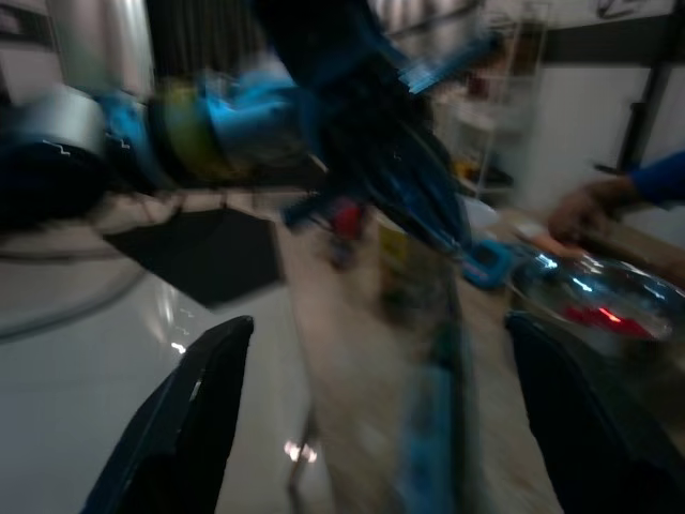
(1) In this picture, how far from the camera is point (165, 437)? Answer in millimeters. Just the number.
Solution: 68
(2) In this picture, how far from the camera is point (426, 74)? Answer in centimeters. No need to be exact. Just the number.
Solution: 19
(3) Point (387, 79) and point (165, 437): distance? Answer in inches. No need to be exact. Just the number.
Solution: 6
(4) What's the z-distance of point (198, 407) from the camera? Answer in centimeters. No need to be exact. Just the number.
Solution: 8
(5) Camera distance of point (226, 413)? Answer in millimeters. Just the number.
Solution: 91
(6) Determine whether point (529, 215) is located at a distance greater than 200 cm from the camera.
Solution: no
